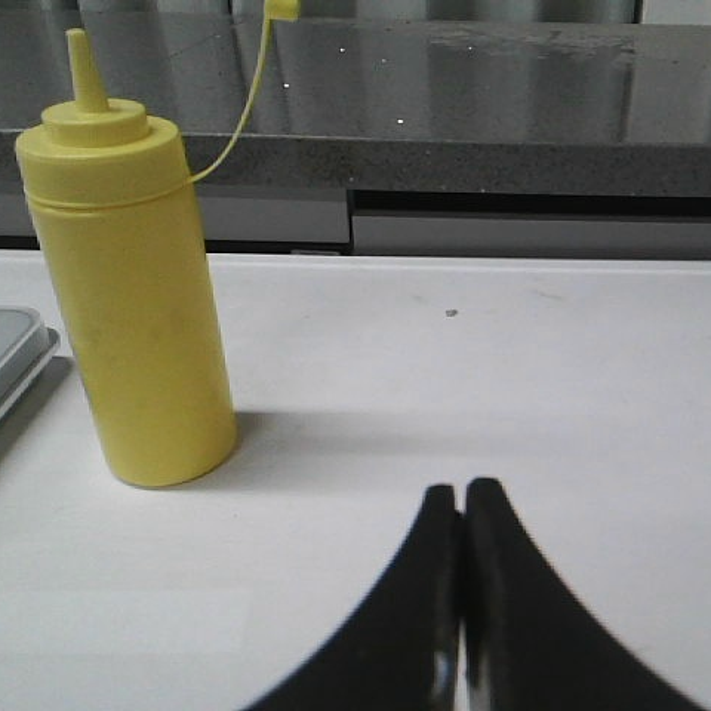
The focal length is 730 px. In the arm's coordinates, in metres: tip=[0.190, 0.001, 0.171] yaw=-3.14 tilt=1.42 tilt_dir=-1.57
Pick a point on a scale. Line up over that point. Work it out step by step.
Scale: at (17, 357)
Spot straight below the gripper: below the image
Offset right in the image ≈ -0.240 m
Offset up in the image ≈ 0.246 m
Image right, in the arm's axes = (cos(yaw), sin(yaw)) = (cos(-3.14), sin(-3.14)) = (-1.000, -0.002)
Image up, in the arm's axes = (-sin(yaw), cos(yaw)) = (0.002, -1.000)
Move = offset right * image right + offset up * image up = -0.240 * (-1.000, -0.002) + 0.246 * (0.002, -1.000) = (0.240, -0.246) m
New position = tip + move = (0.190, 0.001) + (0.240, -0.246) = (0.430, -0.245) m
Length of the move = sqrt(0.240^2 + (-0.246)^2) = 0.344 m
Lined up to begin with (within 0.02 m)? 0.344 >= 0.02, so no
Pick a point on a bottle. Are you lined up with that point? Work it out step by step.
Bottle: at (134, 325)
Spot straight below the gripper: below the image
Offset right in the image ≈ -0.140 m
Offset up in the image ≈ 0.179 m
Image right, in the arm's axes = (cos(yaw), sin(yaw)) = (cos(-3.14), sin(-3.14)) = (-1.000, -0.002)
Image up, in the arm's axes = (-sin(yaw), cos(yaw)) = (0.002, -1.000)
Move = offset right * image right + offset up * image up = -0.140 * (-1.000, -0.002) + 0.179 * (0.002, -1.000) = (0.140, -0.179) m
New position = tip + move = (0.190, 0.001) + (0.140, -0.179) = (0.330, -0.178) m
Length of the move = sqrt(0.140^2 + (-0.179)^2) = 0.227 m
Lined up (within 0.02 m)? 0.227 >= 0.02, so no
